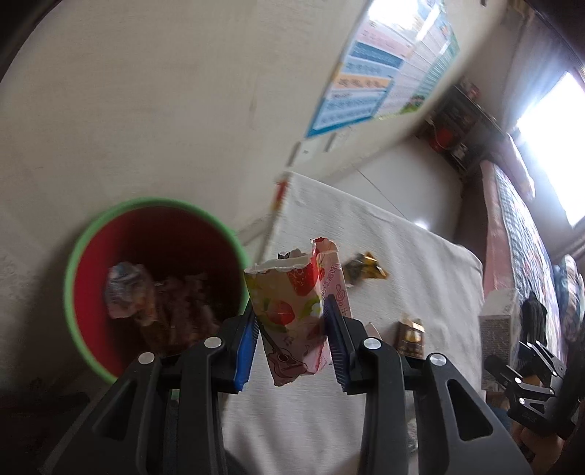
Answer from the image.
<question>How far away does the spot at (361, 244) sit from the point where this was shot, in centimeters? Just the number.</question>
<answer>34.6</answer>
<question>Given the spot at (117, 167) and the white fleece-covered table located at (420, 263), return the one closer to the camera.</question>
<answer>spot at (117, 167)</answer>
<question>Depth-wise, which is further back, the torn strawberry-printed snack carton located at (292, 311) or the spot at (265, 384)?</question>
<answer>spot at (265, 384)</answer>
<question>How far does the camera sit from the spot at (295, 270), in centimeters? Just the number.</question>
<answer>9.1</answer>
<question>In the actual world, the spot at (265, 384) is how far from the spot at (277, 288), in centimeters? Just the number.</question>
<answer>18.6</answer>
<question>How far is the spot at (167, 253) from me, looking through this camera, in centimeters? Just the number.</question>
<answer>32.8</answer>
